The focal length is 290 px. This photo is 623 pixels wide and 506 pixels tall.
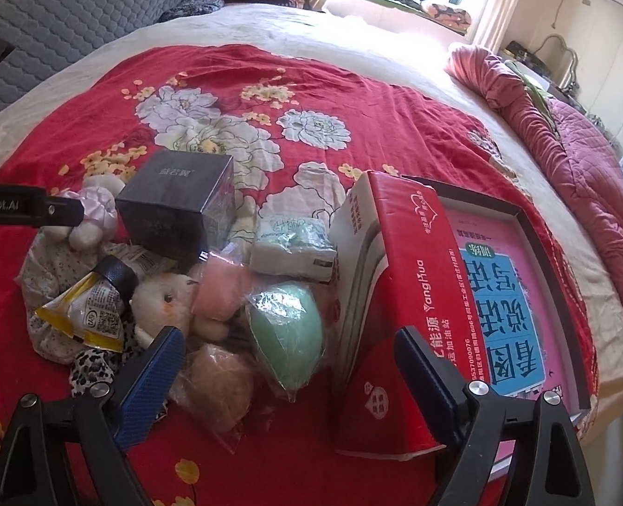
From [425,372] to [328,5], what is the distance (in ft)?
9.549

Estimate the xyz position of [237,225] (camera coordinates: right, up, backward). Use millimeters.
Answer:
(-67, 25, -255)

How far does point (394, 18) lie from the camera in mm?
1958

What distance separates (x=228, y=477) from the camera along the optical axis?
0.130m

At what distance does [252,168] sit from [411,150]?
244 mm

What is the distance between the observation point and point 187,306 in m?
0.161

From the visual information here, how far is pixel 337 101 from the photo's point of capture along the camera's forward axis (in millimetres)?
449

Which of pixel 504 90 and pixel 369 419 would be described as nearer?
pixel 369 419

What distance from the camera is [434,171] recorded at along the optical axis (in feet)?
1.216

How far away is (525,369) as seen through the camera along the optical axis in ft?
0.714

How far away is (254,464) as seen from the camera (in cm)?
14.0

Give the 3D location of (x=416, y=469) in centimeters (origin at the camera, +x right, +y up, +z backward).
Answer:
(8.1, -15.8, -15.6)

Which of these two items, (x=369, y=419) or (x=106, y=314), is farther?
(x=106, y=314)

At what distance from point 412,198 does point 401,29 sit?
114.89 inches

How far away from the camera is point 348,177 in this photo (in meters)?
0.315

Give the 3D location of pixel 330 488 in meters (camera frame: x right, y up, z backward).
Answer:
(0.016, -0.154, -0.141)

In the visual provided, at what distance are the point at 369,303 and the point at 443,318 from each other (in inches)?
1.65

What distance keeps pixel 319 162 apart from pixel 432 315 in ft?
0.772

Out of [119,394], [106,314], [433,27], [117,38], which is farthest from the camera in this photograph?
[433,27]

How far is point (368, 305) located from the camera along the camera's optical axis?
0.153m

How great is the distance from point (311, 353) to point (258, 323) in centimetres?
3.2

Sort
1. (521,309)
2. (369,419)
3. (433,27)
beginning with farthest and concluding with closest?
(433,27) → (521,309) → (369,419)

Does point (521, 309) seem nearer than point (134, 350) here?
No
